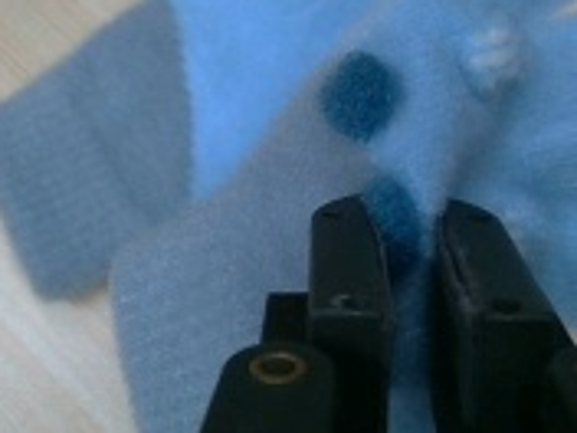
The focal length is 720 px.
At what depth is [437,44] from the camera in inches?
3.61

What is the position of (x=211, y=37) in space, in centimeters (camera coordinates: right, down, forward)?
(-2.0, -4.8, 19.2)

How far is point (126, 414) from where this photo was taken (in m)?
0.187

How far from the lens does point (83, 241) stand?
18.2cm

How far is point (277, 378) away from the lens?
59 mm

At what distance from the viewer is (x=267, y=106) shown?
7.41 inches

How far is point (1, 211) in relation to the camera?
184mm

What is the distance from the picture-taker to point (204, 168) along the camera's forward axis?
0.186 meters

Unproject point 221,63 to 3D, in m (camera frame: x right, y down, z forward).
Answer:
(-0.018, -0.041, 0.191)

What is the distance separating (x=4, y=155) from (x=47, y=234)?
0.024 meters

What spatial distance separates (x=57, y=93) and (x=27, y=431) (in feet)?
0.288

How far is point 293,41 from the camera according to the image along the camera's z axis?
192 mm

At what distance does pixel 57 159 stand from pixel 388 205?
4.76 inches

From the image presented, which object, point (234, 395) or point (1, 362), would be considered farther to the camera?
point (1, 362)

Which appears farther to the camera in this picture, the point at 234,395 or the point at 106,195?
the point at 106,195

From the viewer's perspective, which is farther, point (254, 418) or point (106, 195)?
point (106, 195)

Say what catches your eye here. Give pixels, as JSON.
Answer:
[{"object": "dotted glove", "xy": [568, 136]}]

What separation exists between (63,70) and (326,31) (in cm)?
7.0
